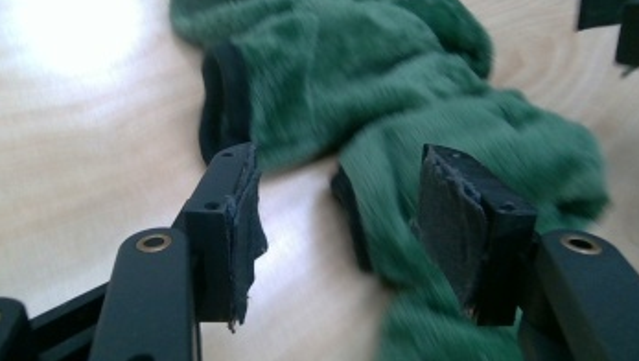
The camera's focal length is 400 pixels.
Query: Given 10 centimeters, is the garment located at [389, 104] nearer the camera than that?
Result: No.
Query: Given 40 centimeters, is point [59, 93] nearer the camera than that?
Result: Yes.
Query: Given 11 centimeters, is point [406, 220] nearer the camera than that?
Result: No.
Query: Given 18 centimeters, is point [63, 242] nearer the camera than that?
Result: Yes.
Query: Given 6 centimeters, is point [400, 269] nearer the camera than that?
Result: No.
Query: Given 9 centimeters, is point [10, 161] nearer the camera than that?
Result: No.
